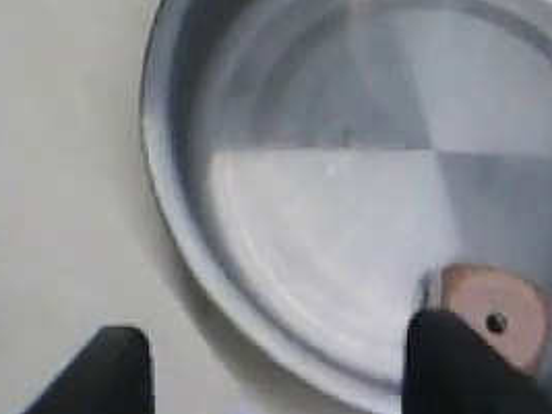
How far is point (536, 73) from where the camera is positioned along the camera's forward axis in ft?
1.070

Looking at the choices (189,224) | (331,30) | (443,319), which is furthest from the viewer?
(331,30)

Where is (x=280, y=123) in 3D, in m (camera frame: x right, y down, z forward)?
(0.001, -0.026, 0.317)

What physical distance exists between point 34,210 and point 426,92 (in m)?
0.128

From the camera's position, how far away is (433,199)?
31.3 cm

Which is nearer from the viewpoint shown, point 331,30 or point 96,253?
point 96,253

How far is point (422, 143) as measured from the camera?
31.8cm

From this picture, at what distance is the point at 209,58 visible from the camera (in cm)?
30.8

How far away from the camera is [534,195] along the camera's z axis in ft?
1.032

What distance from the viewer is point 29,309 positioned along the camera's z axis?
0.972 feet

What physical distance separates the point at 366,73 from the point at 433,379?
229 mm

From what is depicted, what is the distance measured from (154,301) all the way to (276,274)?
3.7 cm

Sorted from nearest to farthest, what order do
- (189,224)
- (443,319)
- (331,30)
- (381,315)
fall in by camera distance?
1. (443,319)
2. (189,224)
3. (381,315)
4. (331,30)

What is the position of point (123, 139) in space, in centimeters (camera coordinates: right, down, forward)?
(-4.8, -2.1, 31.5)

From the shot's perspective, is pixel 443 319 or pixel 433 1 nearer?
pixel 443 319

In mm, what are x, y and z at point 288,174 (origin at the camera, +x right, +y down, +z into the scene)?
(4, -10, 312)

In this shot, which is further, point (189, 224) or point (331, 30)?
point (331, 30)

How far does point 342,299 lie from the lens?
0.302 m

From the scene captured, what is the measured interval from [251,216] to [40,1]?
0.101m

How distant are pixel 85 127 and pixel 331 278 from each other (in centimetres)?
8.9

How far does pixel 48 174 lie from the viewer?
310 millimetres

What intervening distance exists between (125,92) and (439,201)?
0.104 metres

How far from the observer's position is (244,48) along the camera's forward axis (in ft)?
1.042
